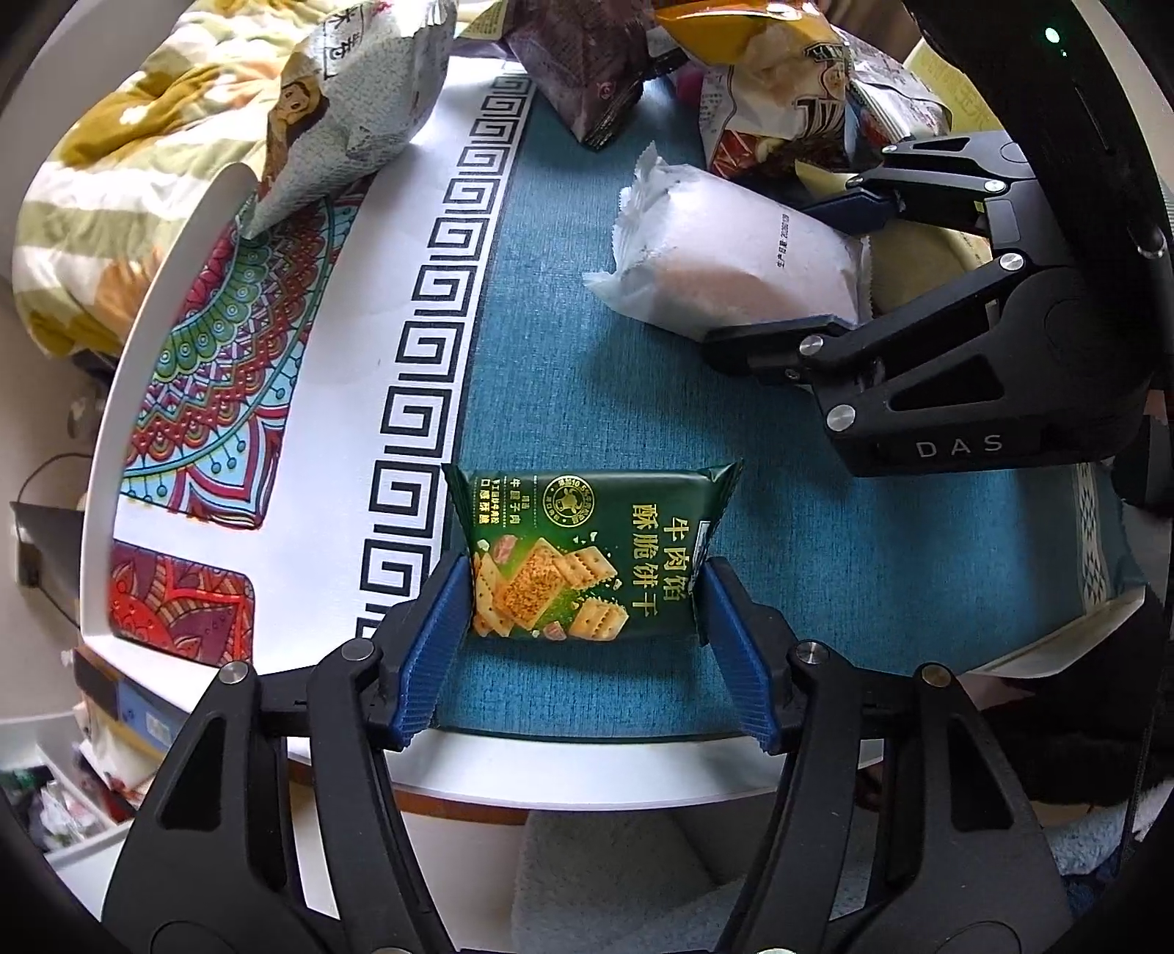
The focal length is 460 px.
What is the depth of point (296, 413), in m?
0.13
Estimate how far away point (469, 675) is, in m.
0.12
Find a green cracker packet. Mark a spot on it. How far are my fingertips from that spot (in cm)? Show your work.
Where the fingertips would meet: at (586, 567), depth ≈ 13.1 cm
Green cracker packet: at (580, 555), depth ≈ 11.3 cm
Ahead = object depth - fingertip depth = 11.3 - 13.1 = -1.8 cm
Right of the fingertips ≈ -0.1 cm
Down from the fingertips ≈ -0.8 cm
Straight-line distance = sqrt(ahead^2 + right^2 + down^2) = sqrt((-1.8)^2 + (-0.1)^2 + (-0.8)^2) = 2.0 cm
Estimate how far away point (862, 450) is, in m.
0.09
